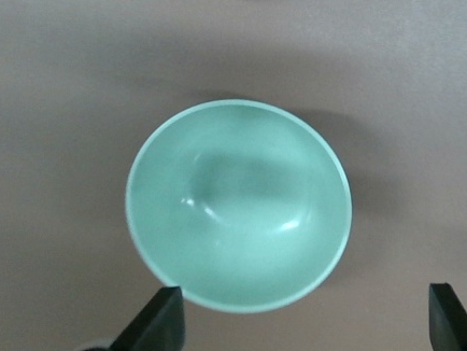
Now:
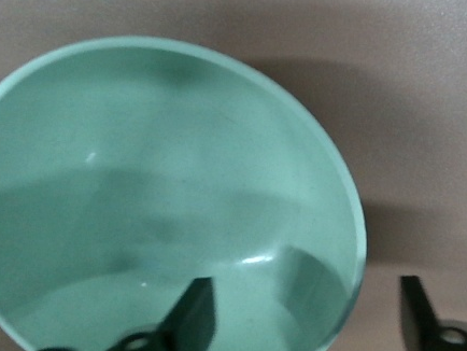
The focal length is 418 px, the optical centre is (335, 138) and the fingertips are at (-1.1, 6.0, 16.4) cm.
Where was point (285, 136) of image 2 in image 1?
[302, 143]
